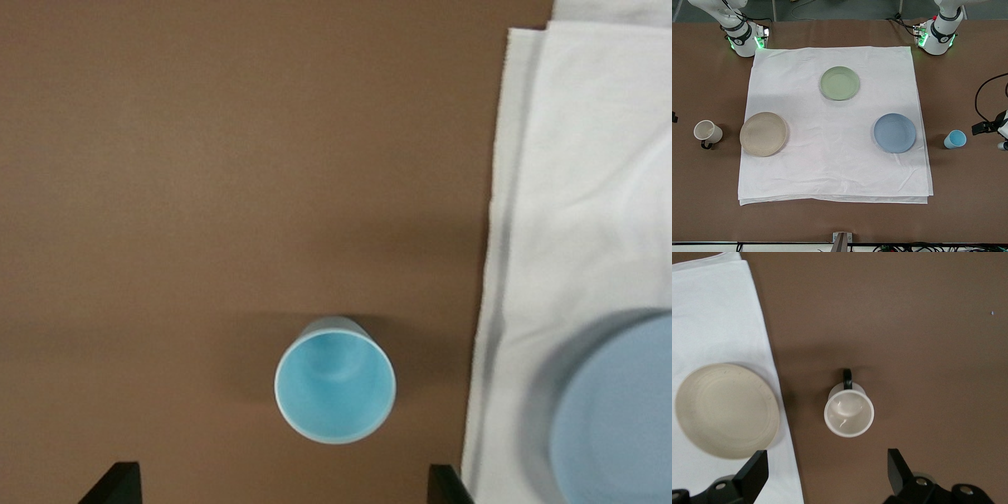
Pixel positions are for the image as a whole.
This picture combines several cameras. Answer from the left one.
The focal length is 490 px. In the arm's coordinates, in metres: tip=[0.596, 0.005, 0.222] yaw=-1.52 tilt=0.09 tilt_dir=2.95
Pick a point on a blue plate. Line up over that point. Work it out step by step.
Blue plate: at (646, 428)
Where the gripper would land: (307, 341)
Gap right in the picture ≈ 0.267 m
Gap up in the picture ≈ -0.077 m
Picture right, in the arm's axes = (cos(yaw), sin(yaw)) = (cos(-1.52), sin(-1.52)) = (0.051, -0.999)
Picture up, in the arm's axes = (-sin(yaw), cos(yaw)) = (0.999, 0.051)
Move = gap right · picture right + gap up · picture up = 0.267 · (0.051, -0.999) + (-0.077) · (0.999, 0.051) = (-0.063, -0.271) m
Target = tip + move = (0.596, 0.005) + (-0.063, -0.271) = (0.533, -0.266) m
Length of the move = √((-0.063)² + (-0.271)²) = 0.278 m
Lined up to begin with (within 0.02 m)? 0.278 ≥ 0.02, so no
